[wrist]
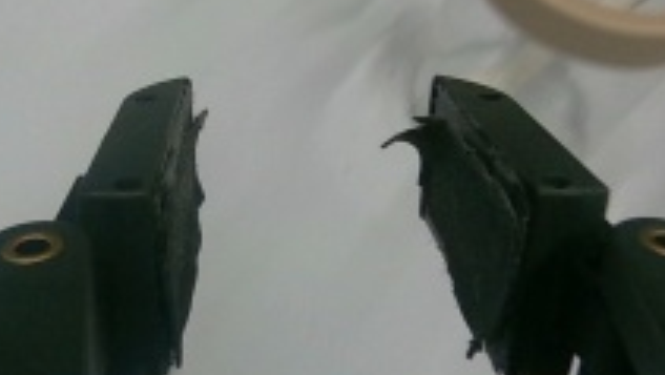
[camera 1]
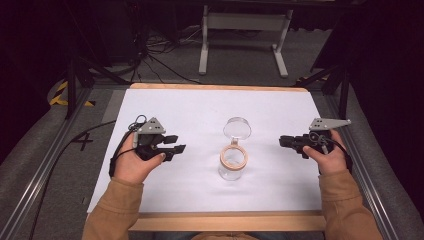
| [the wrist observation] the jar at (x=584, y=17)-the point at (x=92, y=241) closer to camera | The point at (x=92, y=241) |
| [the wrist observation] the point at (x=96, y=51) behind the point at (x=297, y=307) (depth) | 3.8 centimetres |
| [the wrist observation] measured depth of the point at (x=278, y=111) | 27.8 centimetres |
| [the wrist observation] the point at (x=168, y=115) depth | 9.5 centimetres |
